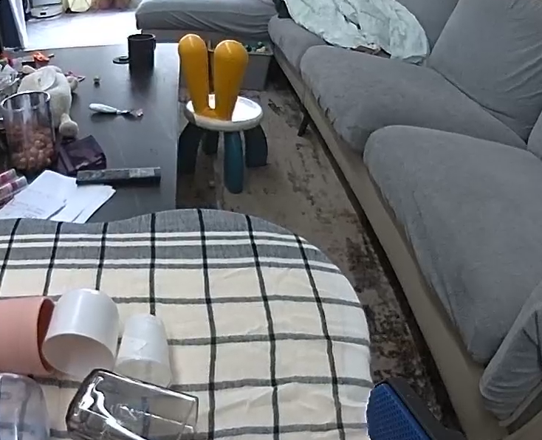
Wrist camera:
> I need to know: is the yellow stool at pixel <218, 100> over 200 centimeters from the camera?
no
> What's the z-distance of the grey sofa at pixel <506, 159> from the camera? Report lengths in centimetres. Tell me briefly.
Approximately 113.5 centimeters.
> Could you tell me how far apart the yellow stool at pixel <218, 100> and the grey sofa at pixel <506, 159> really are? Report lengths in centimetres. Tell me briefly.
Best guess: 88.6 centimeters.
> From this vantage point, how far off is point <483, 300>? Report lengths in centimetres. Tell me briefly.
About 71.9 centimeters from the camera.
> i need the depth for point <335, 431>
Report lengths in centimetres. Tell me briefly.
Approximately 38.2 centimeters.
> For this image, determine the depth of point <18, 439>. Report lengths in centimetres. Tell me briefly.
Roughly 27.1 centimeters from the viewpoint.
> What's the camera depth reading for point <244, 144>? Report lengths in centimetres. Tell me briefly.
Roughly 163.7 centimeters from the viewpoint.
